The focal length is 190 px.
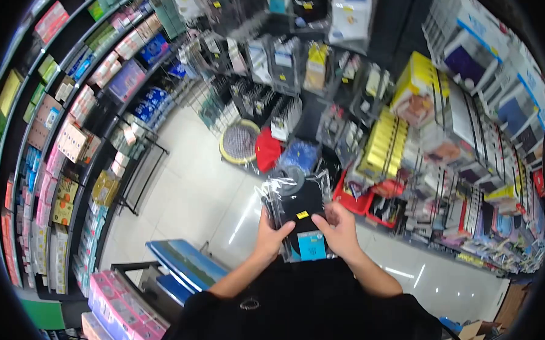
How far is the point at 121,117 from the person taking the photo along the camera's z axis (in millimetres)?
1628

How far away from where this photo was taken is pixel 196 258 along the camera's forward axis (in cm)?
109.6

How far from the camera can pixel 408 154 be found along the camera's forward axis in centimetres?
61.0

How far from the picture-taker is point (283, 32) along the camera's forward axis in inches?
22.23

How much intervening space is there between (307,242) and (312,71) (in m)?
0.58

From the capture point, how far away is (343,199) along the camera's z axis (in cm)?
130.3

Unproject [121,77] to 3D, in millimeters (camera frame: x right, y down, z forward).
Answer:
(-1491, -885, 1218)

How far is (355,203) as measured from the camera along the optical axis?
1268 millimetres

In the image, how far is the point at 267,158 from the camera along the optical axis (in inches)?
55.15

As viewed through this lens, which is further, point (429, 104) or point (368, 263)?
point (429, 104)

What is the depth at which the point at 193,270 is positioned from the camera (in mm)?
922

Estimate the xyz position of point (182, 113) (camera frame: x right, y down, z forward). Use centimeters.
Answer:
(-108.4, -66.8, 198.6)

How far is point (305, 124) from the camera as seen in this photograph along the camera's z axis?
46.30 inches

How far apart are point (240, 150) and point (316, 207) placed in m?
1.13

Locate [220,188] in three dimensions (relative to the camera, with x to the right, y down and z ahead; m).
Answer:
(-0.473, 0.170, 1.668)

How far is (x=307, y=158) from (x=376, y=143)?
0.68 m

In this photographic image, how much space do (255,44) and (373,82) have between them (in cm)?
45.8

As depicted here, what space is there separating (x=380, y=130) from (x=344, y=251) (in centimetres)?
52.2

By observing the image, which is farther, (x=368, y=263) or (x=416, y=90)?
(x=416, y=90)

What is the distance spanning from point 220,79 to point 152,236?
154.6 cm
